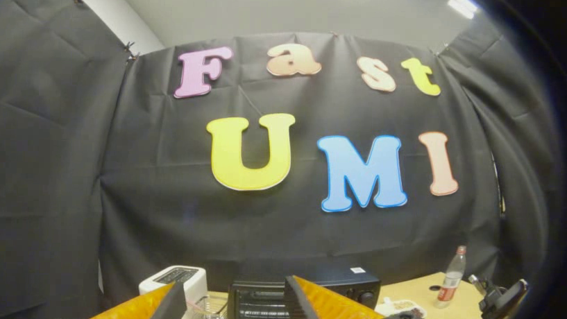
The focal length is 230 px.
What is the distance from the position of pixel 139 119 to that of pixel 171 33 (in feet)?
6.73

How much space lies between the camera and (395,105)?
946 millimetres

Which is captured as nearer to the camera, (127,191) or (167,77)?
(127,191)

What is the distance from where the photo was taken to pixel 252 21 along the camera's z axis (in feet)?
6.83

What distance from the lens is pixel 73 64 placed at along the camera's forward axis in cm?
57.8

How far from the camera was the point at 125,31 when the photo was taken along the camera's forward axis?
1.42 metres

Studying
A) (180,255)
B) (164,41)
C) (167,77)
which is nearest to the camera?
(180,255)

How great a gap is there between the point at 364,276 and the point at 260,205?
1.525 ft

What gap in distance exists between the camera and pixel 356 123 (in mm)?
908

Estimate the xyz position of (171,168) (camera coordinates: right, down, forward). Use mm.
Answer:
(-446, 33, 809)

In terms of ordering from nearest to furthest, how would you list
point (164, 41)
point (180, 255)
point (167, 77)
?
point (180, 255) → point (167, 77) → point (164, 41)

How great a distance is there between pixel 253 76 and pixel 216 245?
86.2 centimetres

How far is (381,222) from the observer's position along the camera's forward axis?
78.2 cm

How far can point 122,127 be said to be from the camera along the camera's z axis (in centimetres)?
85.8

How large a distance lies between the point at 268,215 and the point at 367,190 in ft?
1.31

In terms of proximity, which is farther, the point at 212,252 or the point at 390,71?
the point at 390,71

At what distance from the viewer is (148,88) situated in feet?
3.14

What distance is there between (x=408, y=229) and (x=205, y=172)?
871 millimetres

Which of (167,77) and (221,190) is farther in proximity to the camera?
(167,77)

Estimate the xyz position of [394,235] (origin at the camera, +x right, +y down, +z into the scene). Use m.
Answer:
(0.467, 0.318, 0.766)

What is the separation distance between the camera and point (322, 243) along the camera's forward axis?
758 millimetres

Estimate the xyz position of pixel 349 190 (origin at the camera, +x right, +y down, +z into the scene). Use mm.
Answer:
(257, 126, 821)

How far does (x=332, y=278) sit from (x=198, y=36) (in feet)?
9.54
